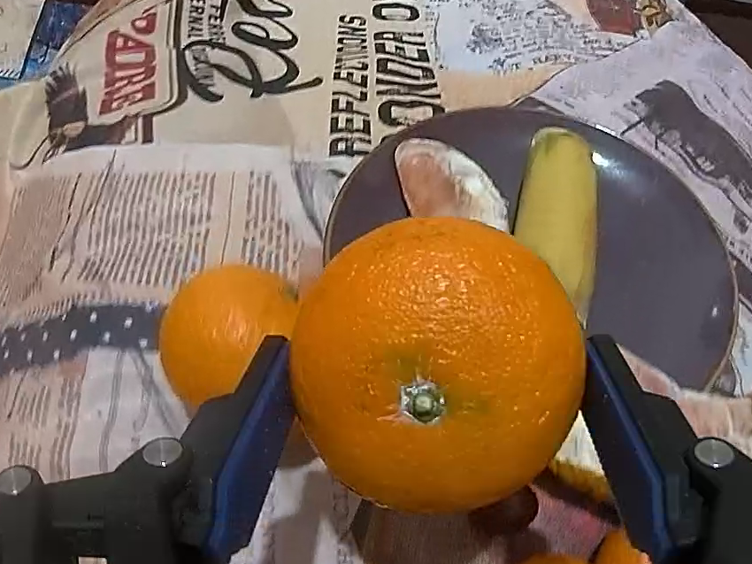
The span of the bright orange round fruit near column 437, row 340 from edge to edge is 2.2 inches.
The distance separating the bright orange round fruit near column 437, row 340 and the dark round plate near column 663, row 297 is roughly 7.3 inches.
